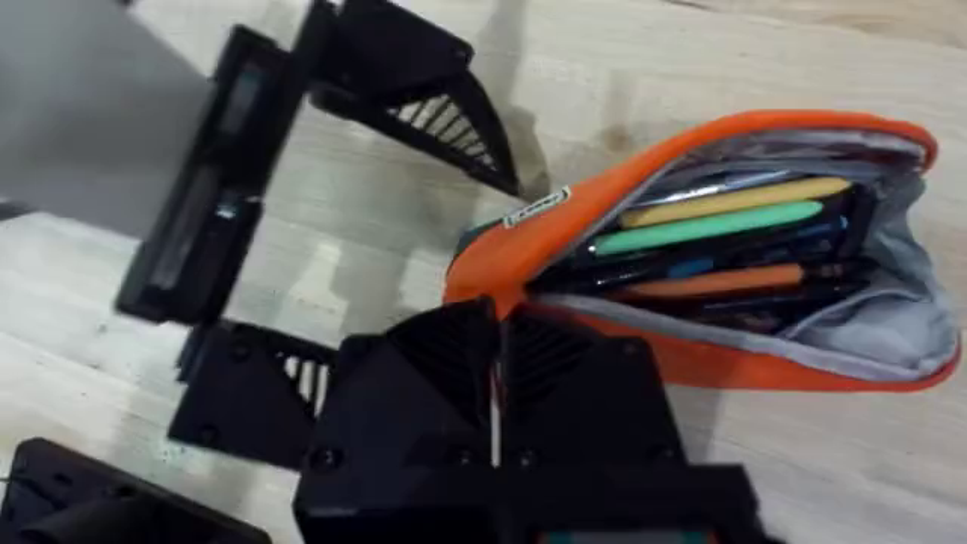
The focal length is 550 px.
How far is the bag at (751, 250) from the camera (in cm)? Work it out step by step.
Physical size ≈ 21.1 cm
Edge pixels: (460, 250), (923, 250)
Size in pixels = 923 - 460 = 463 px
Depth = focal length · physical size / size in pixels = 550 · 21.1 / 463 = 25.1 cm
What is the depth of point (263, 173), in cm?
18.0
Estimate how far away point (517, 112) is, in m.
0.330
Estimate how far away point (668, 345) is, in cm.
23.0
